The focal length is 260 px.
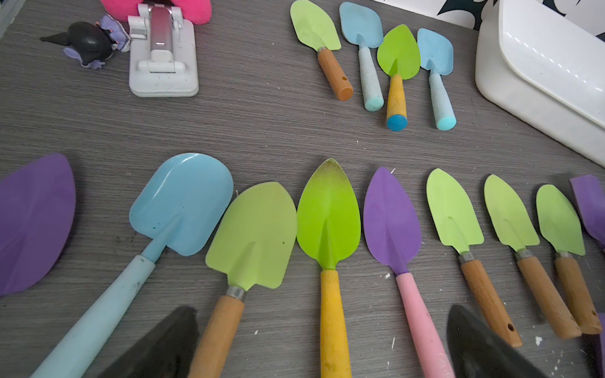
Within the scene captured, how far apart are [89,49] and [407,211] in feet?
1.202

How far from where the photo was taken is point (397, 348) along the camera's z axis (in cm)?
25.1

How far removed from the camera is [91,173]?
0.246 m

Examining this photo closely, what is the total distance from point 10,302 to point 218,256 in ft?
0.470

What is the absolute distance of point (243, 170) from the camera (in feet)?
0.921

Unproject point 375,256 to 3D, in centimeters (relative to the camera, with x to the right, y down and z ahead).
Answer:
(7.9, 6.5, 27.3)

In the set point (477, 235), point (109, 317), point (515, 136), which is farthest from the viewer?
point (515, 136)

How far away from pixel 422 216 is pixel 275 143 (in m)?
0.195

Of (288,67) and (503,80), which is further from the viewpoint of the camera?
(503,80)

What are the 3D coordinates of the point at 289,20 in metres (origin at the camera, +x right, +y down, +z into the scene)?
(-0.018, -0.238, 0.381)

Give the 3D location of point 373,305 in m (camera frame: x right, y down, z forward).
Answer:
(0.072, 0.108, 0.260)

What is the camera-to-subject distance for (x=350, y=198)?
0.285 m

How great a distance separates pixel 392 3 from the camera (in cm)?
49.1

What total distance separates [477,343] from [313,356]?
18.8cm

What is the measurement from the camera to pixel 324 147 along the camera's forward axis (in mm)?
313

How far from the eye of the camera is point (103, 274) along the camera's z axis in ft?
0.731

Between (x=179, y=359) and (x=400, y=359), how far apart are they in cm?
22.8

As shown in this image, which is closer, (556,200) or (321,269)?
(321,269)

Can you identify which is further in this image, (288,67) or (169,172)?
(288,67)

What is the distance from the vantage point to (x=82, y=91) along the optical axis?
0.271m

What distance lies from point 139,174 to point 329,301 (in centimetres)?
21.1

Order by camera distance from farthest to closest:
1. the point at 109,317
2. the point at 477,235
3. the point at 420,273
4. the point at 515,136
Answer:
the point at 515,136 > the point at 477,235 > the point at 420,273 > the point at 109,317

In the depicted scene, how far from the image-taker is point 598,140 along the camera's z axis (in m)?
0.381
